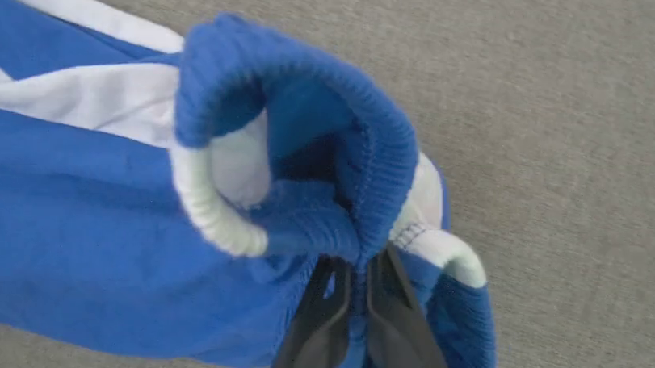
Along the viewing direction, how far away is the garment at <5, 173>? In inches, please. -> approximately 7.2 in
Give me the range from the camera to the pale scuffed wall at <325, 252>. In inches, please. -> There isn't a pale scuffed wall in this view.
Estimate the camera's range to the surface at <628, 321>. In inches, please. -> approximately 6.9 in
